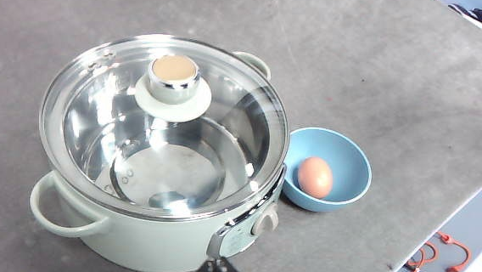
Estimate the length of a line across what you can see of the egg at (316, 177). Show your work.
Actual span: about 4.2 cm
Edge pixels: (298, 177), (332, 177)
Span in pixels = 332 - 298 = 34 px
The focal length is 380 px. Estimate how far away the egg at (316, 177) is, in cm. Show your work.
Depth = focal length * actual span / span in pixels = 380 * 4.2 / 34 = 46.9 cm
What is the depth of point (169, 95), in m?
0.334
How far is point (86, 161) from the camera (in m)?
0.397
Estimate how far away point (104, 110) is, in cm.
42.6
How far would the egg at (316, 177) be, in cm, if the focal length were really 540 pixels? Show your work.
Depth = focal length * actual span / span in pixels = 540 * 4.2 / 34 = 66.7 cm
